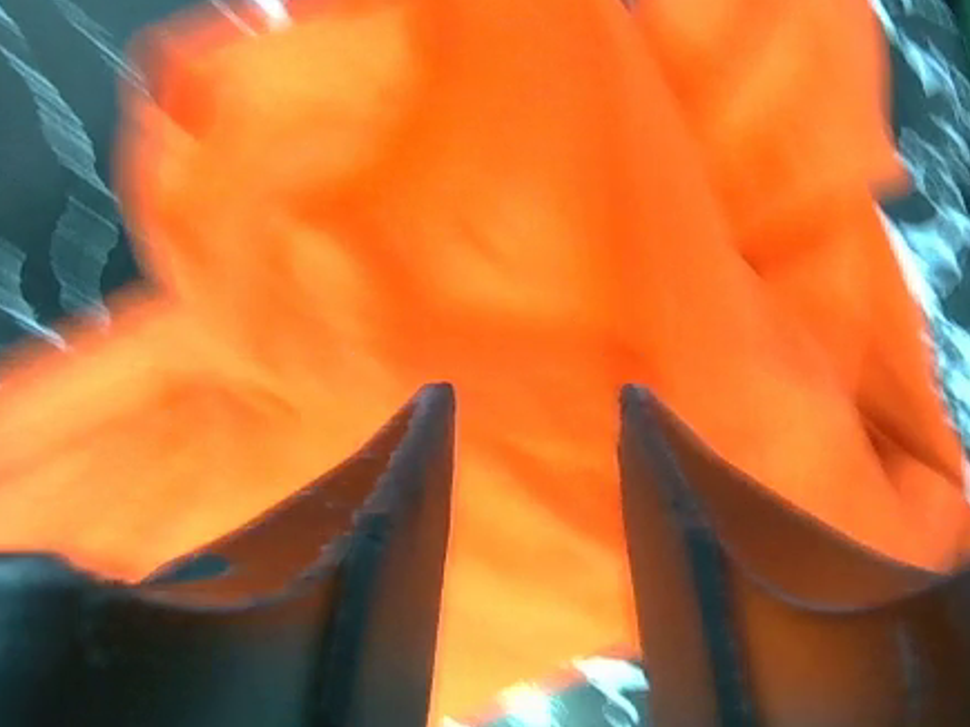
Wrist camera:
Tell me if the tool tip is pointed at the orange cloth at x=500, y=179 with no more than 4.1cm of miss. yes
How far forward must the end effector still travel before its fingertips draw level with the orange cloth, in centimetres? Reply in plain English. 8cm.
